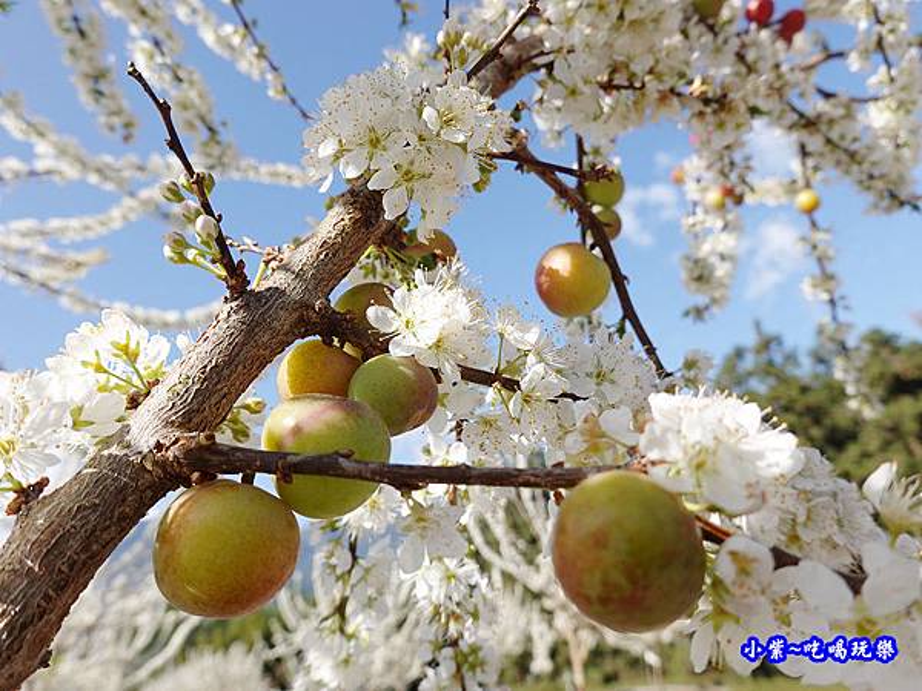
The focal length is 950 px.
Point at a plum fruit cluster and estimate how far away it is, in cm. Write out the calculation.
Pixel: (308, 419)
Endpoints: (179, 607), (443, 247)
Apparent size = √((443 - 179)² + (607 - 247)²) = 446 px
Real size ≈ 12.5 cm
Depth = focal length · real size / apparent size = 950 · 12.5 / 446 = 26.6 cm
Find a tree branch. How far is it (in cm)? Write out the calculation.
Pixel: (420, 479)
Endpoints: (180, 449), (862, 578)
Apparent size = √((862 - 180)² + (578 - 449)²) = 694 px
Real size ≈ 17.2 cm
Depth = focal length · real size / apparent size = 950 · 17.2 / 694 = 23.5 cm
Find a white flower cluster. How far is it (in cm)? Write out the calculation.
Pixel: (406, 138)
Endpoints: (306, 131), (507, 148)
Apparent size = √((507 - 306)² + (148 - 131)²) = 202 px
Real size ≈ 7.5 cm
Depth = focal length · real size / apparent size = 950 · 7.5 / 202 = 35.3 cm
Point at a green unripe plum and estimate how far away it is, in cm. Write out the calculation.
Pixel: (627, 552)
Endpoints: (583, 481), (672, 621)
Apparent size = √((672 - 583)² + (621 - 481)²) = 166 px
Real size ≈ 3.8 cm
Depth = focal length · real size / apparent size = 950 · 3.8 / 166 = 21.7 cm
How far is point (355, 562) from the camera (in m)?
0.485
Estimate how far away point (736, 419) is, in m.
0.248
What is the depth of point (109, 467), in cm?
26.0
